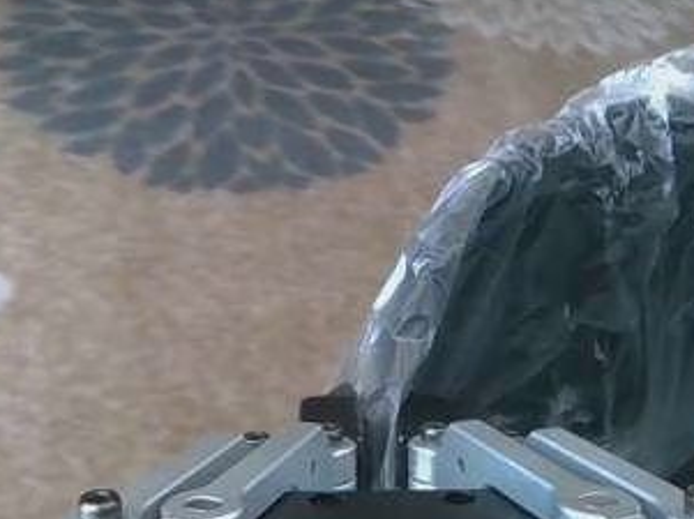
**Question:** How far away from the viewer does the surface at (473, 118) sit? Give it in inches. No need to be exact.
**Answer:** Roughly 29 inches.

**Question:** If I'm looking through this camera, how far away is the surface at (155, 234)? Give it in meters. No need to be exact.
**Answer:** Roughly 0.61 meters.

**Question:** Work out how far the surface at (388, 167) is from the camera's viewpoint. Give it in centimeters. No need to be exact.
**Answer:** Roughly 68 centimeters.

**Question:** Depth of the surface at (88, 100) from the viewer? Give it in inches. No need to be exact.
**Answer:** Roughly 27 inches.

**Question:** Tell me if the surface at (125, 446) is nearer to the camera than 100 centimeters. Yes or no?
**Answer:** Yes.

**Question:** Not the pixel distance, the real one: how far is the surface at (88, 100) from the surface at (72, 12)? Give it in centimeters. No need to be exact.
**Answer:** Roughly 12 centimeters.

